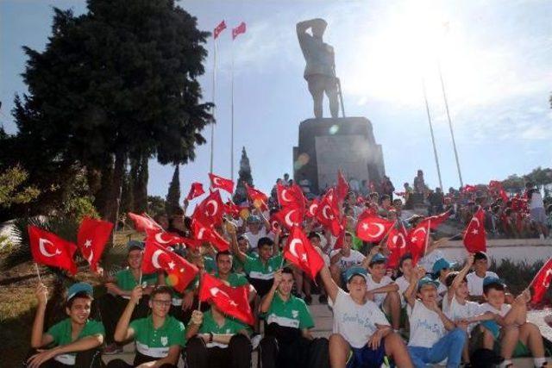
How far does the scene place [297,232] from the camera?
5.00 meters

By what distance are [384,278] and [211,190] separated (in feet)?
12.4

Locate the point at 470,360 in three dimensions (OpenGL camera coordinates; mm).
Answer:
(2170, -1973, -4586)

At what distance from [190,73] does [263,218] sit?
39.1 ft

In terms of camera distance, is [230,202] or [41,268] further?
[230,202]

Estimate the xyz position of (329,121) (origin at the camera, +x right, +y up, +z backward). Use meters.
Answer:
(3.07, 3.64, -23.80)

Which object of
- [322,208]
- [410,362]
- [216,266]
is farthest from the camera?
[322,208]

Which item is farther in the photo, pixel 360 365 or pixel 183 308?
pixel 183 308

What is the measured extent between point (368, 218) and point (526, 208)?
9.55 m

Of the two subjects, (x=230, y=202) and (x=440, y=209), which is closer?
(x=230, y=202)

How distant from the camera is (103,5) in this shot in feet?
55.8

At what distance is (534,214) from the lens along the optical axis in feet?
38.5

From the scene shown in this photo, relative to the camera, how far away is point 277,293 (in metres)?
5.06

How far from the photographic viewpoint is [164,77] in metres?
16.7

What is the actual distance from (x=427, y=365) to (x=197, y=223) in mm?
3564

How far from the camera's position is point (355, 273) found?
4.62m

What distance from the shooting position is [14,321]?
20.7 ft

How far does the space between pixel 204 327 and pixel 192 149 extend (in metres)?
14.8

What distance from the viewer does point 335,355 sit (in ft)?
13.5

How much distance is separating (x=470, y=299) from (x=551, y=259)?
134 centimetres

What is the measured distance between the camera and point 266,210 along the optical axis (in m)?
11.2

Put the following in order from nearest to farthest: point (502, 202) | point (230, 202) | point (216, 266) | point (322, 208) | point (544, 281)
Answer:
point (544, 281) → point (216, 266) → point (322, 208) → point (230, 202) → point (502, 202)

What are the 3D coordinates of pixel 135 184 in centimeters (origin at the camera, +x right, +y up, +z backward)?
(-763, -5, -2239)
